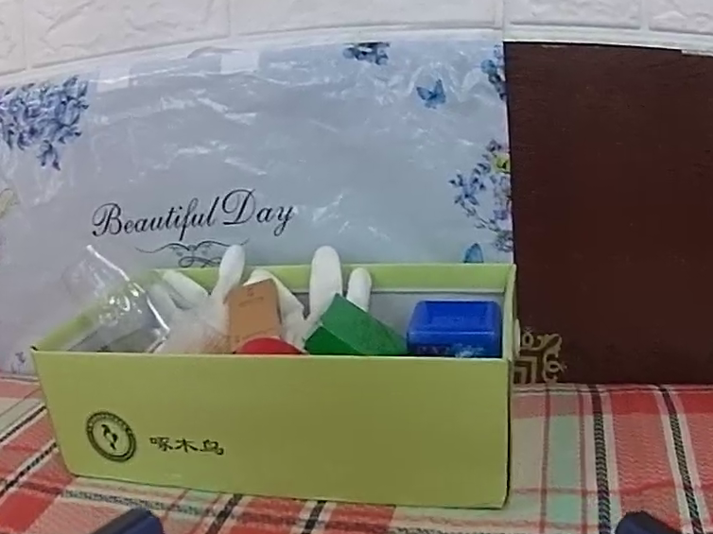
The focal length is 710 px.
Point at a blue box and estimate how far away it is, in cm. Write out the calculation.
Pixel: (443, 326)
Endpoints: (408, 328), (500, 328)
Apparent size = 500 − 408 = 92 px
Actual size ≈ 5.3 cm
Distance = focal length × actual size ÷ apparent size = 710 × 5.3 ÷ 92 = 40.9 cm
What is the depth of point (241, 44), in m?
0.49
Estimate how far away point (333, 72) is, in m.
0.46
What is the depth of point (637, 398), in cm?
45.8
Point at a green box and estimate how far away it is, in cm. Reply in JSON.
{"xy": [254, 424], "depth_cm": 36.8}
